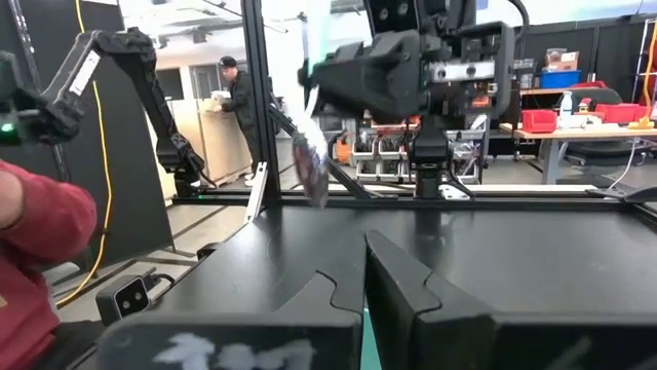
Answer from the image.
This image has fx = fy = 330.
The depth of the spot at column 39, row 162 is 68.7in.
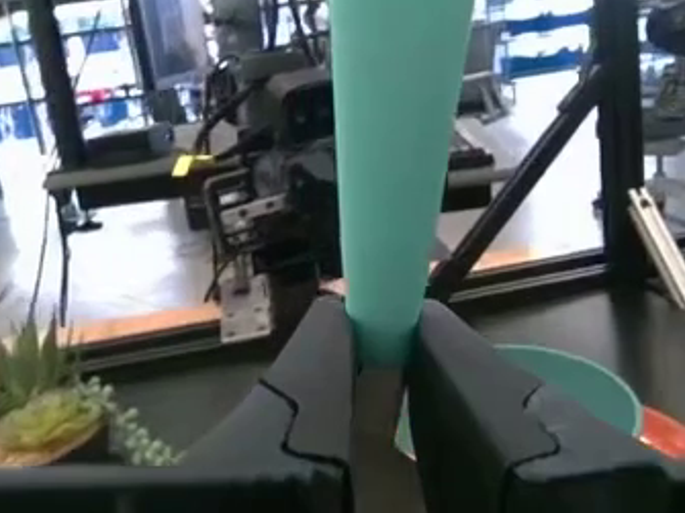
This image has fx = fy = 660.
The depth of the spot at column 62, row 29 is 42.4in.
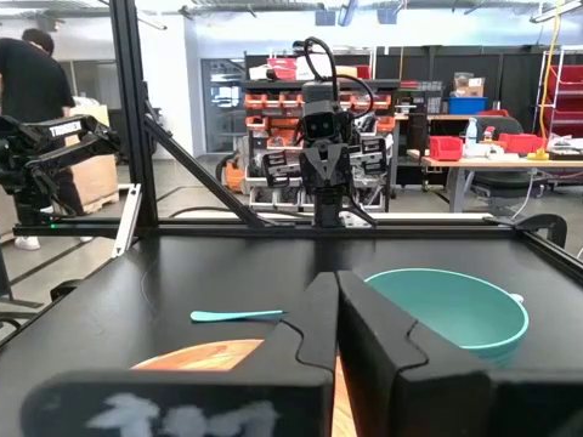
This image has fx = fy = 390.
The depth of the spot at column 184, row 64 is 187.4in.
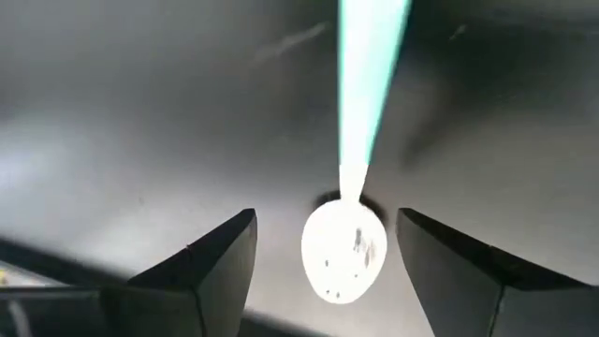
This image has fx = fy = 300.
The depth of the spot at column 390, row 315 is 7.6in.
